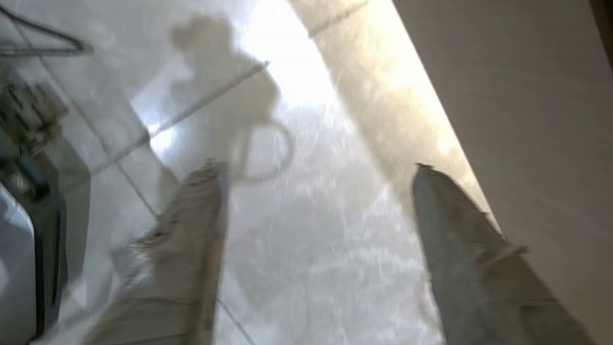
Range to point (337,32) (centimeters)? Its depth is about 63.6 centimeters.
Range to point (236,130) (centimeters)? Its depth is about 65.7 centimeters.
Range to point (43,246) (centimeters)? Its depth is about 47.0 centimeters.
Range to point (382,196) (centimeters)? Its depth is about 69.5 centimeters.
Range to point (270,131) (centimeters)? Its depth is about 66.1 centimeters.
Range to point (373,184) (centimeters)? Its depth is about 68.9 centimeters.
